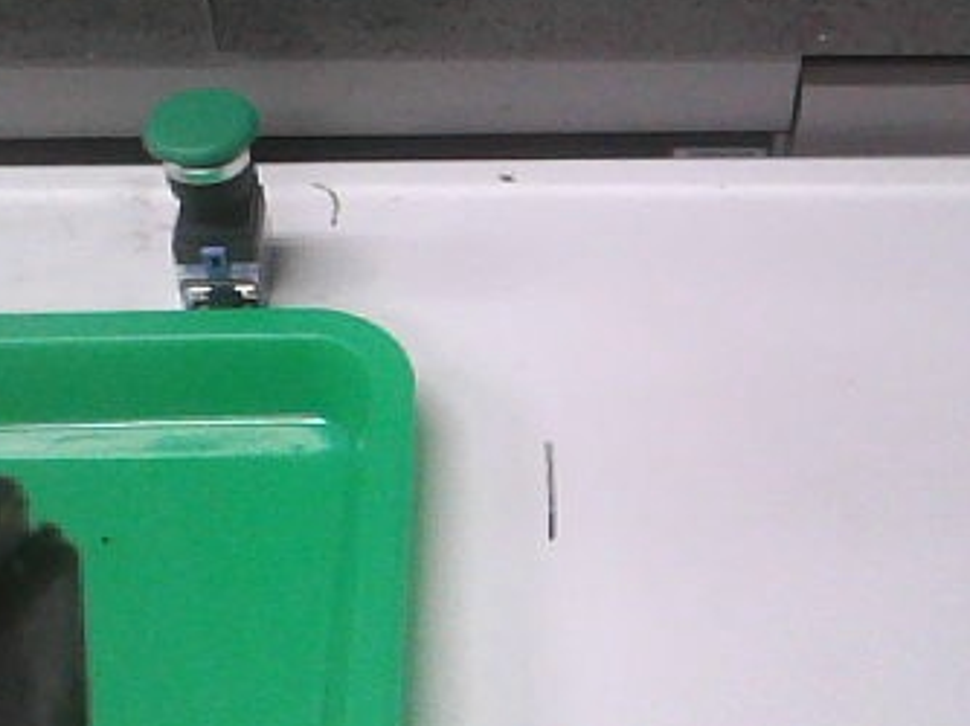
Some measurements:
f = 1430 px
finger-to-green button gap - 0.380 meters.
